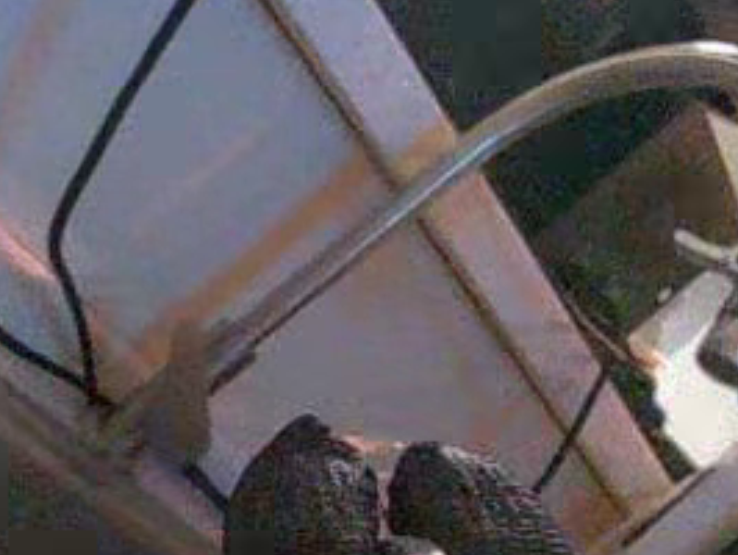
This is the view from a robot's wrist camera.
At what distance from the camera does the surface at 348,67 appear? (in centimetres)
Close to 52.0 cm.
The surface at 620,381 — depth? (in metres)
Depth: 0.700 m.
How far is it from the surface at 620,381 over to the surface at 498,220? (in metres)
0.170 m or so.
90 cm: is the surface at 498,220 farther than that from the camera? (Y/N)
N
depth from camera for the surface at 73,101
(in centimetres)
That's 47.8 cm.
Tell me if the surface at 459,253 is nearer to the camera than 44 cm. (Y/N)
N
